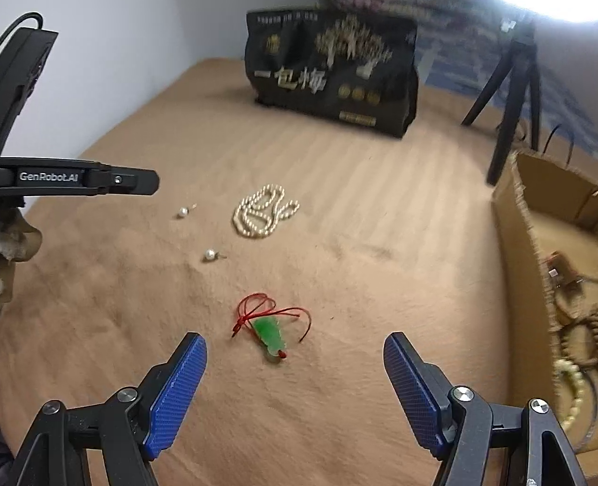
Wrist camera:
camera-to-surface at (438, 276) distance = 8 in
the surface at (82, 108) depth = 14 in
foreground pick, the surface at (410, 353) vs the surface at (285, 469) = The surface at (410, 353)
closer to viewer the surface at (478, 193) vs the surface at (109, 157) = The surface at (478, 193)
